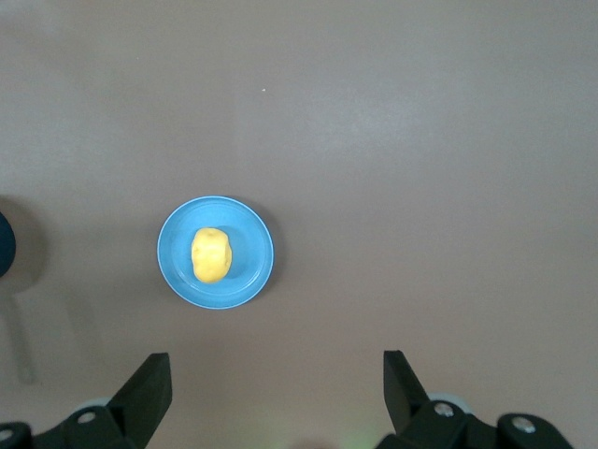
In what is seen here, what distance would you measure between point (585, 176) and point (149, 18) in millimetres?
770

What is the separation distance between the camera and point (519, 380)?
68.0cm

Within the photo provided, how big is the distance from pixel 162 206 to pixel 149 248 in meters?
0.080

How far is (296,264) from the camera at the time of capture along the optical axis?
25.28 inches

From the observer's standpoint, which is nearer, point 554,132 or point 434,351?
point 554,132

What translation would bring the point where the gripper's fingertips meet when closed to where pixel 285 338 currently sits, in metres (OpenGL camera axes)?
(-0.019, -0.147, -0.503)

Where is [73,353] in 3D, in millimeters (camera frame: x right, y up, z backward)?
(-430, -240, -676)

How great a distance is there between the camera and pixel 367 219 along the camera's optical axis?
0.627 m

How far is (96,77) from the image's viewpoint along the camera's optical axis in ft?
1.927

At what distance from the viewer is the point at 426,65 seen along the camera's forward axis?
0.581 metres

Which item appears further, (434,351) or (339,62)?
(434,351)

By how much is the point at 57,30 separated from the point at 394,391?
0.720m

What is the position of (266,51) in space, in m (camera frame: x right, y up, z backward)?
(-0.056, 0.280, -0.579)

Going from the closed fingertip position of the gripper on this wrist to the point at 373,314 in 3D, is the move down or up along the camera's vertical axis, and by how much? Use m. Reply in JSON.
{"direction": "down", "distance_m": 0.102}

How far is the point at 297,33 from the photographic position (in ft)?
1.884

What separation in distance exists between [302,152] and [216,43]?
0.222 metres

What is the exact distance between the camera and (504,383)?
0.682 m

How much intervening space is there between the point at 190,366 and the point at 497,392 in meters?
0.587

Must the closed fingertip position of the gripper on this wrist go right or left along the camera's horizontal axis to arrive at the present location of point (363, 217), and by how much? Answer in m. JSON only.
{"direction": "right", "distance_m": 0.117}

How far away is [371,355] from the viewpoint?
673 mm

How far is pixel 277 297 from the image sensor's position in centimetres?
65.4

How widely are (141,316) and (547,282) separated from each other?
0.740 meters

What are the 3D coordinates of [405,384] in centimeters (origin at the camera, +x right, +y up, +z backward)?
(3.4, -5.3, -12.0)

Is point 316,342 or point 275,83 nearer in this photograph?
point 275,83

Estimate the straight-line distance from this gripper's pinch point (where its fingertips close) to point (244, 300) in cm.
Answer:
48.1
